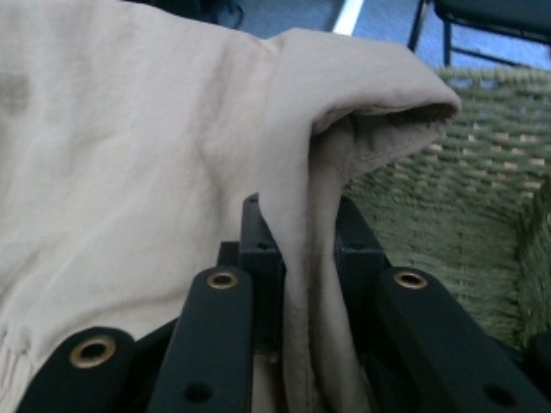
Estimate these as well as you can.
Please report the distance between the lens and point (x=333, y=303). I need it in centimeters. Leave out the unit.
7.5
Point (x=305, y=317) — depth in centimeters? Leave out the unit.
7.7
Given point (x=417, y=205) and point (x=35, y=324), return the one closer to the camera.
point (x=35, y=324)
Determine the distance from point (x=333, y=303) to point (x=305, y=317). I need it in centimeters. Leave out the unit.
0.7
Tell me whether point (x=336, y=269) is closer to the camera than point (x=61, y=171). Answer yes or no.
yes
Camera-to-point (x=123, y=104) range in centimeters? Leave out the unit.
13.0
Give an estimate of the distance between point (x=336, y=269) and point (x=123, y=104). I need it in centimeters. Leave out the unit.
9.7
